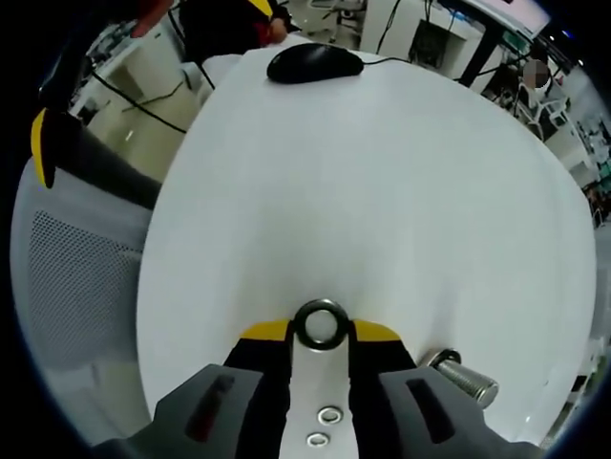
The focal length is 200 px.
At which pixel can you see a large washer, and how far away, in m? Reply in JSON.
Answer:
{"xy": [319, 307], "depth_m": 0.123}

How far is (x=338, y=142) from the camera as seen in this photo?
6.00 inches

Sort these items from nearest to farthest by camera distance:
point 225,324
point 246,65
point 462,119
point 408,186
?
1. point 225,324
2. point 408,186
3. point 462,119
4. point 246,65

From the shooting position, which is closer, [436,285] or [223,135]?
[436,285]

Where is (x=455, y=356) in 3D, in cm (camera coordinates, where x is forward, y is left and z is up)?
(9.5, -9.9, -8.4)

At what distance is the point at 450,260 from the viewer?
12.9cm

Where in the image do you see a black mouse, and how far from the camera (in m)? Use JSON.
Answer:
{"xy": [313, 61], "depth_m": 0.151}

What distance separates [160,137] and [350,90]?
1594 millimetres

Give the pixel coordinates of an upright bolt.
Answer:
[462,377]

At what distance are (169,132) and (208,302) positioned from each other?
1.575m

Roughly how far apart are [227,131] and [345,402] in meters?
0.243

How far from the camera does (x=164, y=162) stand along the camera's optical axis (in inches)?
39.71

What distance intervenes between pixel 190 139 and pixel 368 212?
18.1 cm

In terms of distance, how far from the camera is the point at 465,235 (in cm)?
13.3

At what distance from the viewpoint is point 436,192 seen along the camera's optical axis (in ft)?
0.465

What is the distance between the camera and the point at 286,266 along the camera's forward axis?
13.0 cm

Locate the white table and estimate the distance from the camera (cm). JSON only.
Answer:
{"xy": [382, 190], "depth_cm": 14.2}

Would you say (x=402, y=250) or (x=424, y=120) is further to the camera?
(x=424, y=120)

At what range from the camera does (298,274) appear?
0.129 m

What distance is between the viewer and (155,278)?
5.06 inches

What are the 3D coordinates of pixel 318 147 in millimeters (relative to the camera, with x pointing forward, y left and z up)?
(151, -5, 68)
